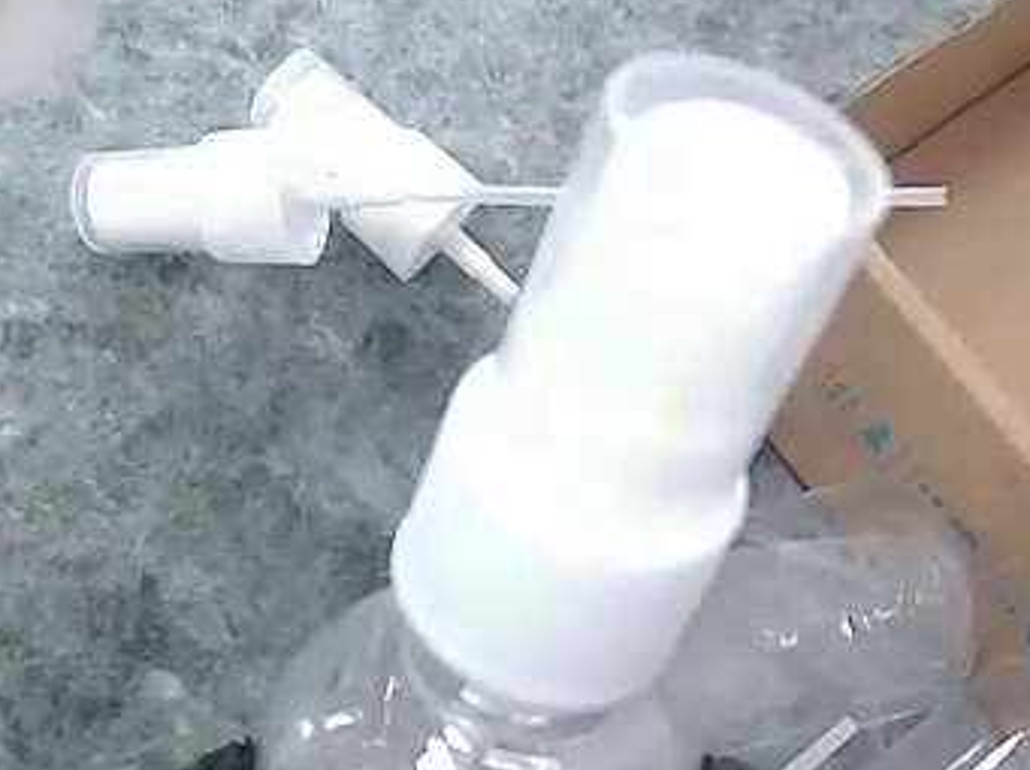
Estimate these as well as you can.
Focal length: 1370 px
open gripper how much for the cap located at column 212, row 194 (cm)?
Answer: 1.9
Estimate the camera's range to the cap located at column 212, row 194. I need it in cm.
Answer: 23.3
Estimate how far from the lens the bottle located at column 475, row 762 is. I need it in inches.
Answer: 4.7
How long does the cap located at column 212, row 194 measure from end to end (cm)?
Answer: 4.2
